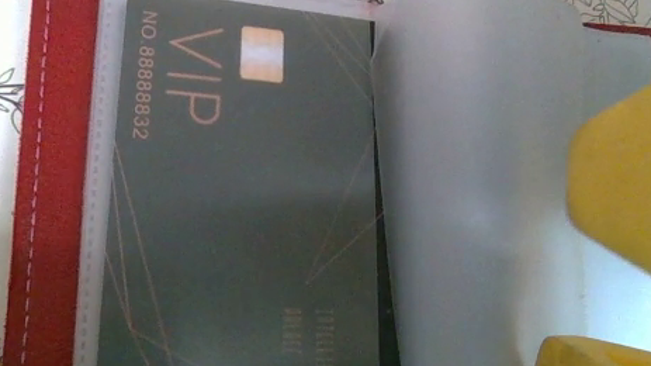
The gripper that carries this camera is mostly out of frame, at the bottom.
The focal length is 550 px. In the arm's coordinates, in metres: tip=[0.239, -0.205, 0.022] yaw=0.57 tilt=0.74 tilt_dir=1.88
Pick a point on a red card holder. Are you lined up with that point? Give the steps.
Red card holder: pixel (31, 248)
Going straight down, the gripper lands at: (265, 364)
Error right in the picture ≈ -0.041 m
Error up in the picture ≈ 0.020 m
Picture right, in the arm's axes = (cos(yaw), sin(yaw)) = (cos(0.57), sin(0.57)) = (0.842, 0.540)
Picture up, in the arm's axes = (-sin(yaw), cos(yaw)) = (-0.540, 0.842)
Move = error right * picture right + error up * picture up = -0.041 * (0.842, 0.540) + 0.020 * (-0.540, 0.842) = (-0.045, -0.005) m
New position = tip + move = (0.239, -0.205) + (-0.045, -0.005) = (0.194, -0.210) m
Distance to move = sqrt((-0.045)^2 + (-0.005)^2) = 0.045 m
Lined up (within 0.02 m)? 0.045 >= 0.02, so no
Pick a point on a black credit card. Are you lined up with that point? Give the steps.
Black credit card: pixel (236, 248)
Going straight down, the gripper lands at: (265, 364)
Error right in the picture ≈ -0.005 m
Error up in the picture ≈ 0.020 m
Picture right, in the arm's axes = (cos(yaw), sin(yaw)) = (cos(0.57), sin(0.57)) = (0.842, 0.540)
Picture up, in the arm's axes = (-sin(yaw), cos(yaw)) = (-0.540, 0.842)
Move = error right * picture right + error up * picture up = -0.005 * (0.842, 0.540) + 0.020 * (-0.540, 0.842) = (-0.015, 0.014) m
New position = tip + move = (0.239, -0.205) + (-0.015, 0.014) = (0.224, -0.191) m
Distance to move = sqrt((-0.015)^2 + 0.014^2) = 0.021 m
Lined up (within 0.02 m)? 0.021 >= 0.02, so no
